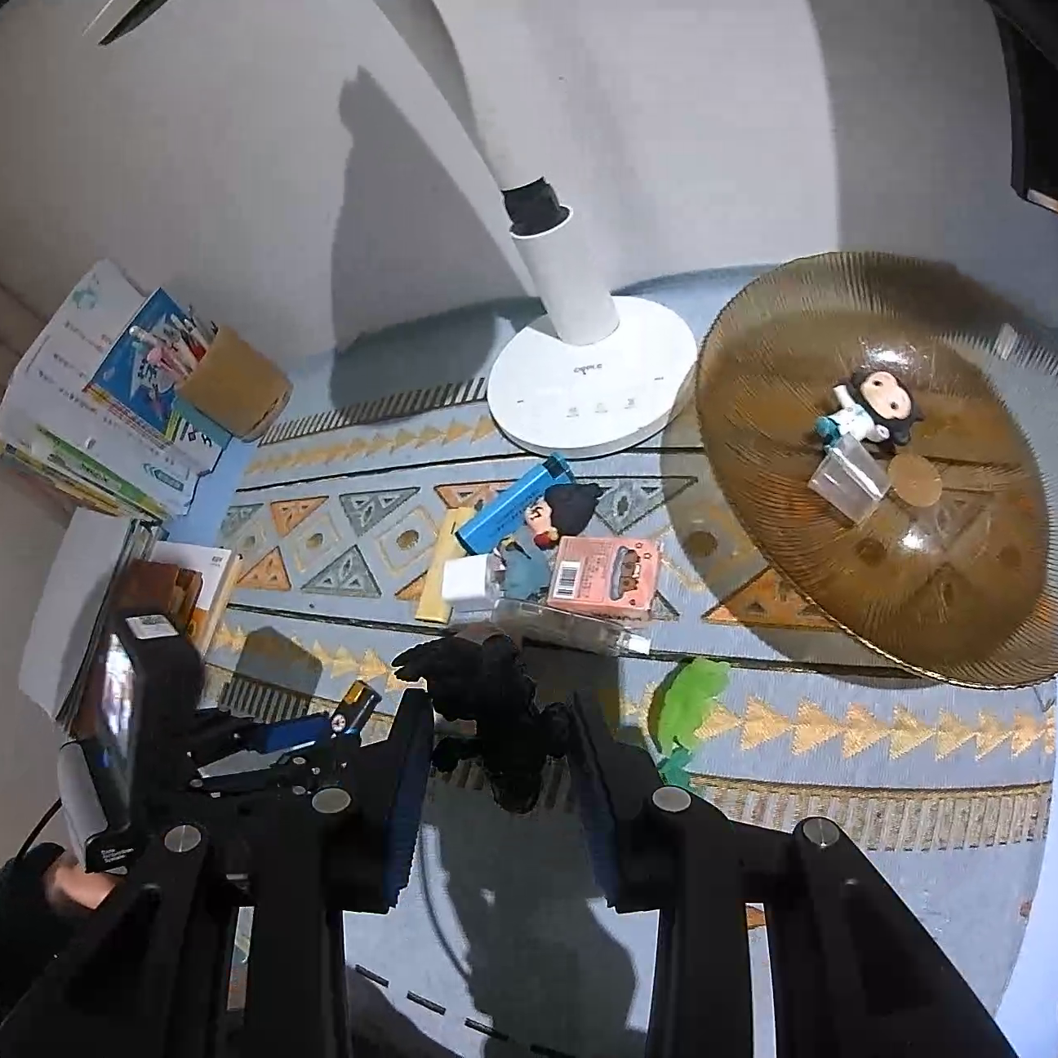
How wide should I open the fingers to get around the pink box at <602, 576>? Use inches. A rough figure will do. roughly 2 in
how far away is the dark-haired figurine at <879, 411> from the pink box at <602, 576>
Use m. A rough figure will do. roughly 0.19 m
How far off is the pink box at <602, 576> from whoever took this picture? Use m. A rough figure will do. roughly 0.26 m
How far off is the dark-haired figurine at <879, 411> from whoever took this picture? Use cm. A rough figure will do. roughly 21 cm
